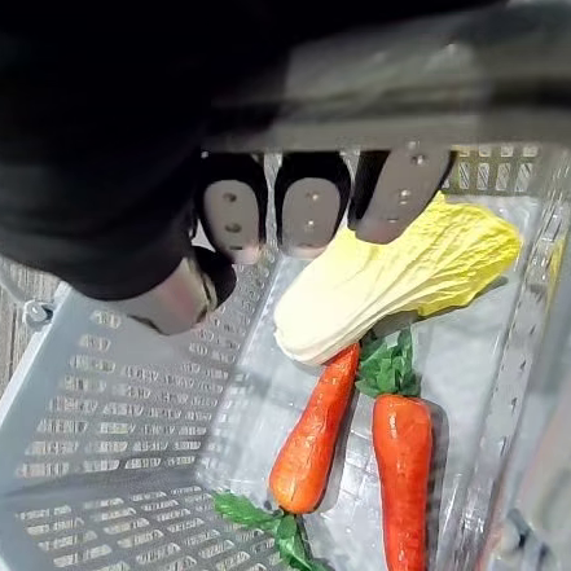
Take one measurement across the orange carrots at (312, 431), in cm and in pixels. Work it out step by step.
Actual size ≈ 12.0 cm
Edge pixels: (289, 511), (334, 357)
Size in pixels = sqrt((334 - 289)^2 + (511 - 357)^2) = 160 px
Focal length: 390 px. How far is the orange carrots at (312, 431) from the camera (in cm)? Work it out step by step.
Depth = focal length * actual size / size in pixels = 390 * 12.0 / 160 = 29.2 cm
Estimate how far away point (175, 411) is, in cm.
33.0
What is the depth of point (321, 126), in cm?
6.1
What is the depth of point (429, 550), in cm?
26.9
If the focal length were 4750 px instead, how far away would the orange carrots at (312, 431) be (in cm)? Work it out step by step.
Depth = focal length * actual size / size in pixels = 4750 * 12.0 / 160 = 356.2 cm
